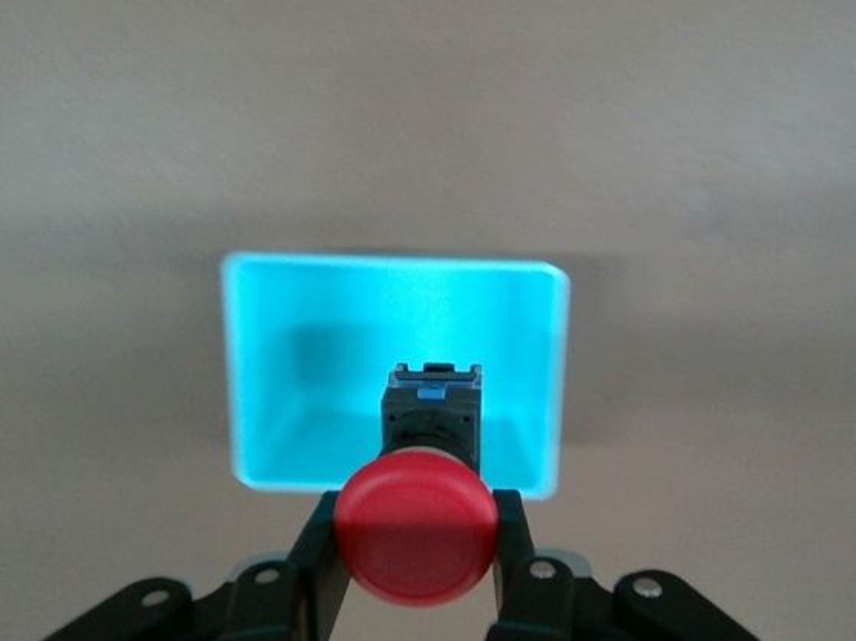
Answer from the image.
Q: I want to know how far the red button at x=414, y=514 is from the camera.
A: Approx. 13.7 cm.
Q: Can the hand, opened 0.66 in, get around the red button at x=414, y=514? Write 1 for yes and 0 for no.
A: 0
